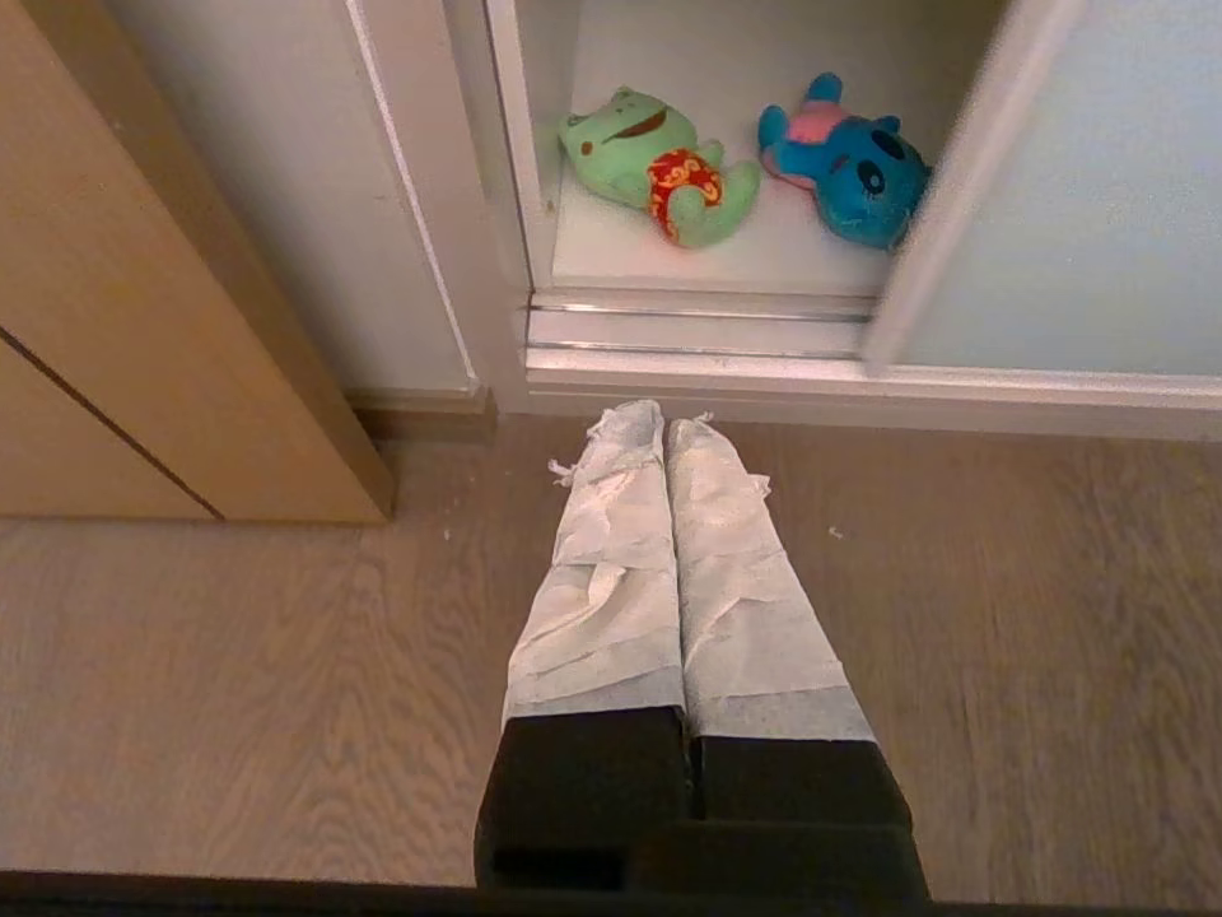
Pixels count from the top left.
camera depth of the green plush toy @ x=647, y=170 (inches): 29.7
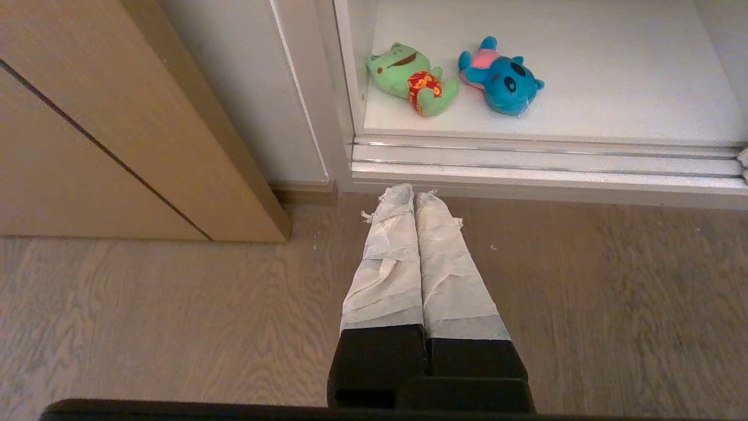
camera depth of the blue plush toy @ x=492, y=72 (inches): 29.0
